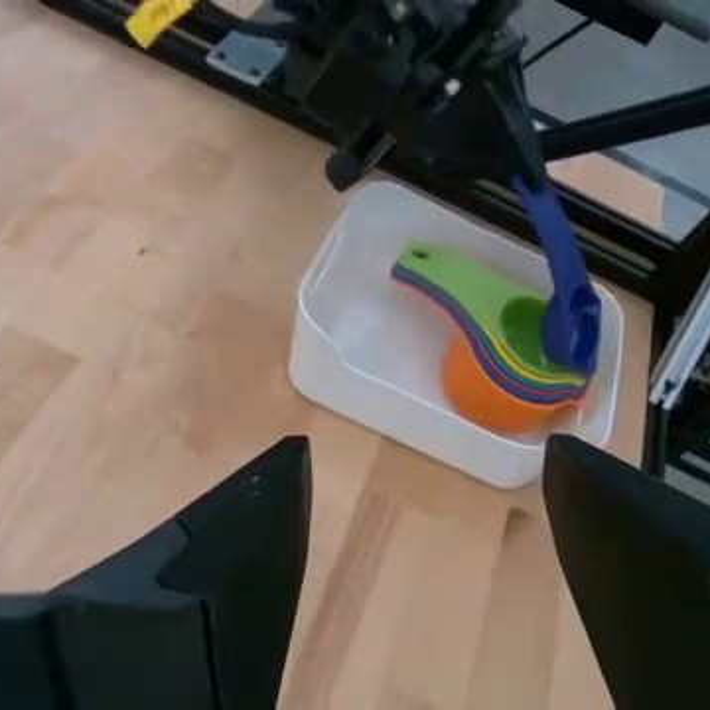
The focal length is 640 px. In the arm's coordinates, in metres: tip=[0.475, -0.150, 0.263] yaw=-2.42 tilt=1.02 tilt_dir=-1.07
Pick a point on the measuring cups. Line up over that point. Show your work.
Measuring cups: at (509, 355)
Where the gripper would land: (216, 698)
Gap right in the picture ≈ 0.139 m
Gap up in the picture ≈ 0.181 m
Picture right, in the arm's axes = (cos(yaw), sin(yaw)) = (cos(-2.42), sin(-2.42)) = (-0.751, -0.661)
Picture up, in the arm's axes = (-sin(yaw), cos(yaw)) = (0.661, -0.751)
Move = gap right × picture right + gap up × picture up = 0.139 × (-0.751, -0.661) + 0.181 × (0.661, -0.751) = (0.015, -0.228) m
New position = tip + move = (0.475, -0.150) + (0.015, -0.228) = (0.490, -0.378) m
Distance to move = √(0.015² + (-0.228)²) = 0.228 m
Lined up before moving (within 0.02 m)? 0.228 ≥ 0.02, so no
